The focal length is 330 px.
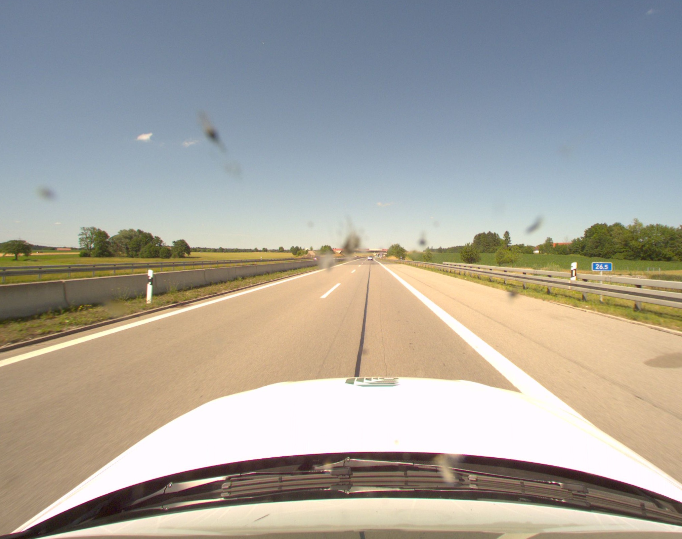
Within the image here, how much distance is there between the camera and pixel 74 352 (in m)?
5.83

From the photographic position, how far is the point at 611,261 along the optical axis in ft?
30.9

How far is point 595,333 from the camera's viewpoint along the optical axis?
575 centimetres

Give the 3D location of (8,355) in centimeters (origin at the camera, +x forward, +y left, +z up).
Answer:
(576, 526, -134)

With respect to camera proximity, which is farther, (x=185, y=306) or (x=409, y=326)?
(x=185, y=306)

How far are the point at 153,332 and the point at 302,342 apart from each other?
11.3 ft

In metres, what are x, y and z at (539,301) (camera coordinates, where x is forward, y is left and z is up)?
(9.80, -6.28, -1.00)

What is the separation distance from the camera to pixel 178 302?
1154 centimetres

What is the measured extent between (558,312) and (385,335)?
16.5 ft

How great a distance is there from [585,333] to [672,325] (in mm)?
1891

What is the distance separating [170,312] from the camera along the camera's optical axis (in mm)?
9526

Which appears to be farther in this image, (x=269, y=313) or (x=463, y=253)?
(x=463, y=253)

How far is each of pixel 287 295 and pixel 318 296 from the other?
1508mm

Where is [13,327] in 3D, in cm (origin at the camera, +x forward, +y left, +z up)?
(717, 650, -113)

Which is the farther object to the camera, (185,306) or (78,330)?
(185,306)

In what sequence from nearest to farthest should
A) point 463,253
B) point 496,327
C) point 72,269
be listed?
1. point 496,327
2. point 72,269
3. point 463,253

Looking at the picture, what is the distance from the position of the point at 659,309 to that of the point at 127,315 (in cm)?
1388

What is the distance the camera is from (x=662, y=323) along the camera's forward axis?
6069mm

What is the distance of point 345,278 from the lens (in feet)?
73.8

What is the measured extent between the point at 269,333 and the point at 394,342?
8.20 ft

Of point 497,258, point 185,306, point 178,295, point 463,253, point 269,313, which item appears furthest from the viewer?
point 463,253

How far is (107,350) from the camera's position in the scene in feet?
19.1

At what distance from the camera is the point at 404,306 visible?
9395 millimetres
